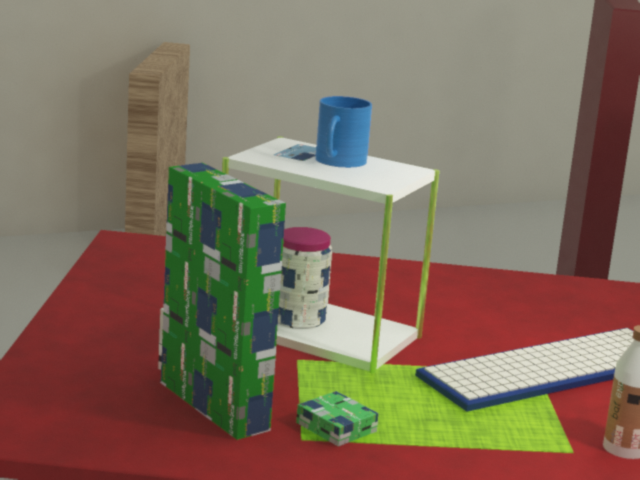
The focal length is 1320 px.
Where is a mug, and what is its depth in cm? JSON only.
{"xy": [343, 131], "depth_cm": 200.9}
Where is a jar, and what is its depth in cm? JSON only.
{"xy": [304, 278], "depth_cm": 206.6}
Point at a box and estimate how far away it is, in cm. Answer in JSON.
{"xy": [337, 418], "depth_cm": 178.4}
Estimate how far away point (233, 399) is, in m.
1.759
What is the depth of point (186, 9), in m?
4.355
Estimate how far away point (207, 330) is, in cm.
178.7
